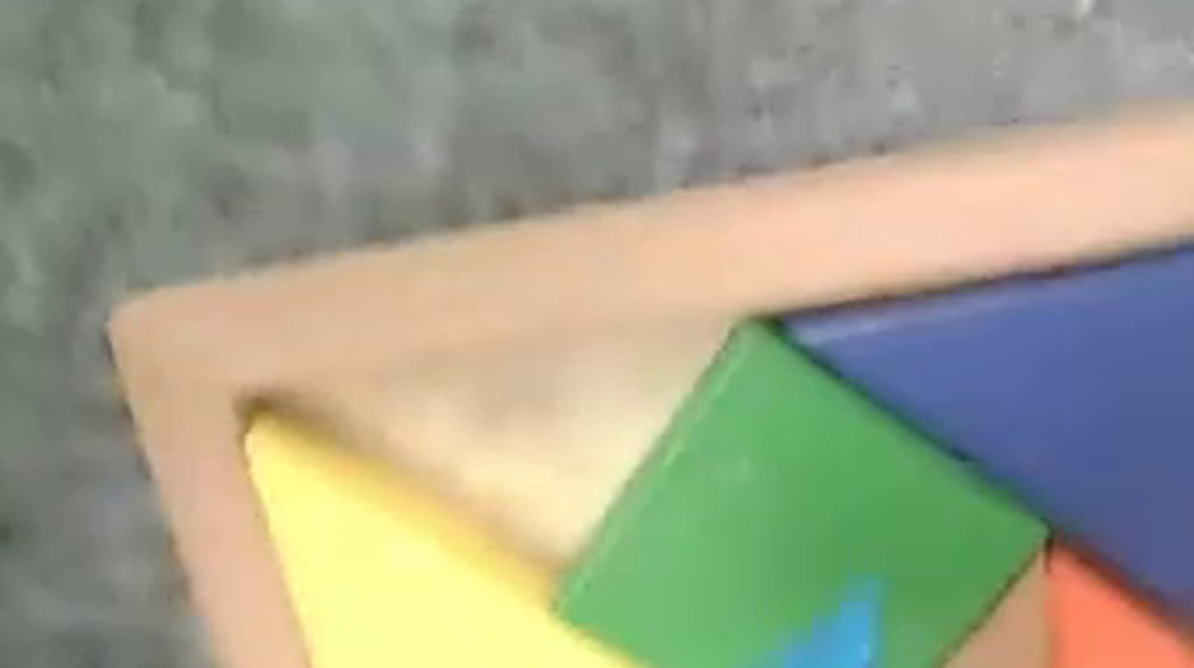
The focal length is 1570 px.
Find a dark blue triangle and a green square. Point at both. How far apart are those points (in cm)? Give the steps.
Dark blue triangle: at (1136, 396), depth ≈ 14.9 cm
Green square: at (786, 491), depth ≈ 15.2 cm
Gap in the image plane ≈ 3.4 cm
Depth gap = 15.2 − 14.9 = 0.3 cm
Total distance = √(gap in the image plane² + depth gap²) = √(3.4² + 0.3²) = 3.4 cm
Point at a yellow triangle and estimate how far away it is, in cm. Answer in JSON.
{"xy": [442, 659], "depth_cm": 16.0}
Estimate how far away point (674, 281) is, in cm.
14.7
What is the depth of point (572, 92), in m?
0.15
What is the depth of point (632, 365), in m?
0.15
